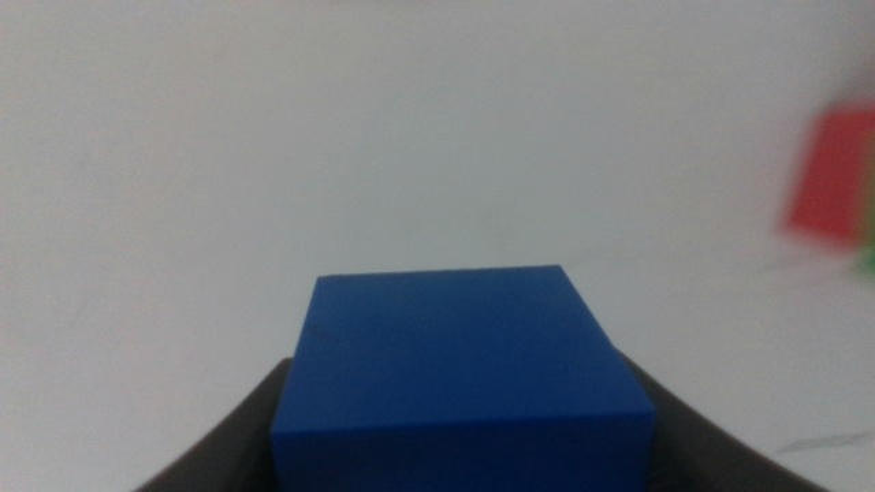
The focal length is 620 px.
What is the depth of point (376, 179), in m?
0.270
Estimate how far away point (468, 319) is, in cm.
13.9
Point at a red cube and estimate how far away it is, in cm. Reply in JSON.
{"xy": [831, 172], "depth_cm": 26.2}
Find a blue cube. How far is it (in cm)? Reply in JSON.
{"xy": [458, 369], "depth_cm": 11.6}
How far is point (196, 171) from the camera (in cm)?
27.0
